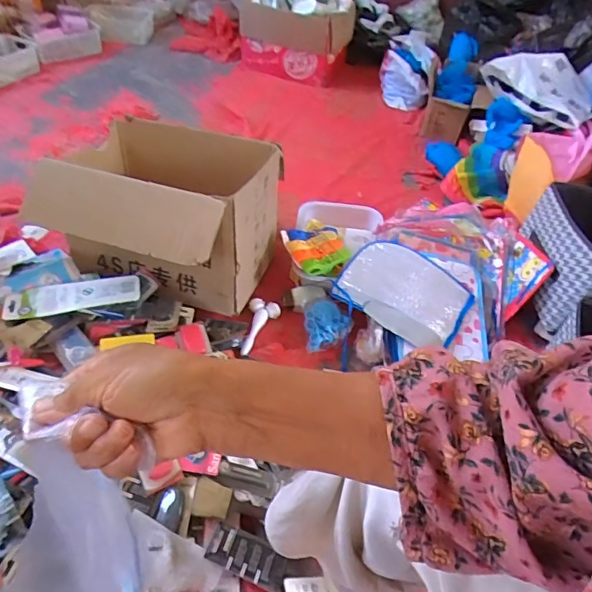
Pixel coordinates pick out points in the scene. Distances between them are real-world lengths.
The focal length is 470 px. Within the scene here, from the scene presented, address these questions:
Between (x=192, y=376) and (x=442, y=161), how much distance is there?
136.0cm

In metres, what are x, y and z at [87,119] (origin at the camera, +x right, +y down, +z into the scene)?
(-0.686, -0.579, 1.547)

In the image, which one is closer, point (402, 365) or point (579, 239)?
point (402, 365)

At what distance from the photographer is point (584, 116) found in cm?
146.2

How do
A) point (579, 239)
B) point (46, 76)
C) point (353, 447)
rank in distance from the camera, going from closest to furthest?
point (353, 447)
point (579, 239)
point (46, 76)

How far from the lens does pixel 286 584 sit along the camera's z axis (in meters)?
0.65

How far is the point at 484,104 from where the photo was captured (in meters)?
1.51

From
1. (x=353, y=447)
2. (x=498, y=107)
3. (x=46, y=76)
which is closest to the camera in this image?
(x=353, y=447)

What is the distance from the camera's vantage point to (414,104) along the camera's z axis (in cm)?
177.1

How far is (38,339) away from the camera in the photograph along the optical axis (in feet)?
2.66

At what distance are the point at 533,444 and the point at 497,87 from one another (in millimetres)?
1513

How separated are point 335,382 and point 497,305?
2.808 feet

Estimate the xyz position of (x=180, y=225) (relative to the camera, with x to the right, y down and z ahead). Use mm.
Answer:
(-193, -118, 787)

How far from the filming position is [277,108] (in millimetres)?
1645

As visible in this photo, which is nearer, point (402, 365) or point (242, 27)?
point (402, 365)

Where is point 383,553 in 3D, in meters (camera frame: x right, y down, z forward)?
(0.078, 0.229, 0.419)

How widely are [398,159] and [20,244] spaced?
110.8cm

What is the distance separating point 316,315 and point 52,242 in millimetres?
645

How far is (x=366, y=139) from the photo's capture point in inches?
61.09

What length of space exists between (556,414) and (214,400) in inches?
7.39

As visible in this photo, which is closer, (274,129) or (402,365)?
(402,365)

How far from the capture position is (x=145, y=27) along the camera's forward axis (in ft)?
6.58

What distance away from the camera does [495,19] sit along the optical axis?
1.79 metres
